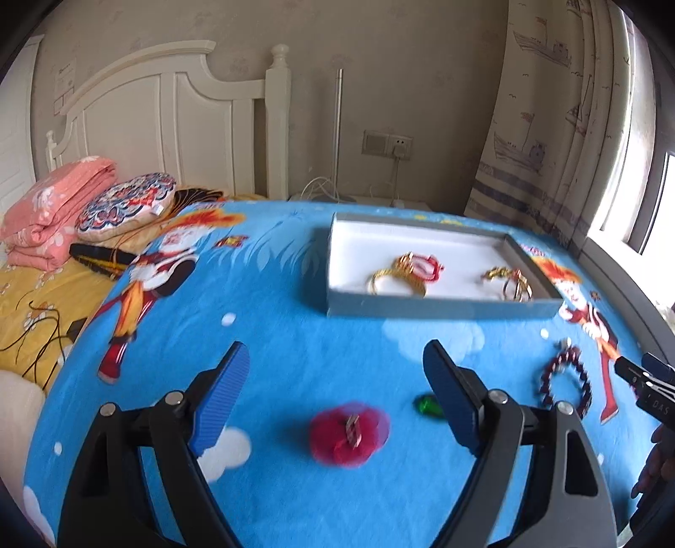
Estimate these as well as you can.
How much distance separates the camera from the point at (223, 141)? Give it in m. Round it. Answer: 0.77 metres
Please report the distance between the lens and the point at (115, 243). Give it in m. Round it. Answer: 0.48 metres
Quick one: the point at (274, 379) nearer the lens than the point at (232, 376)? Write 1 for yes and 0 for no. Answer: 0
